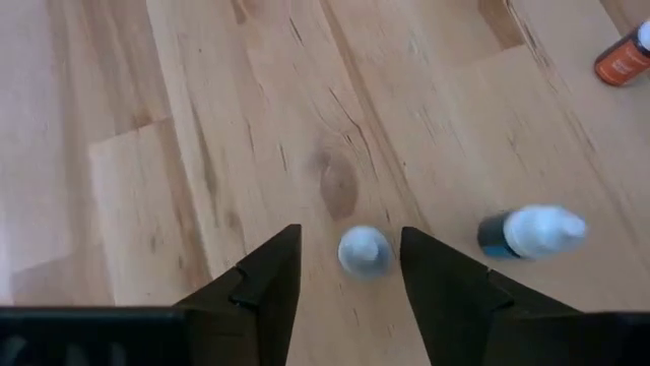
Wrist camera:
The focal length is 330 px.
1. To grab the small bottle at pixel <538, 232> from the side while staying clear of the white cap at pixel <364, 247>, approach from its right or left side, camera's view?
right
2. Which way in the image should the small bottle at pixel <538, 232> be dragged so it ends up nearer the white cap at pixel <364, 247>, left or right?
left
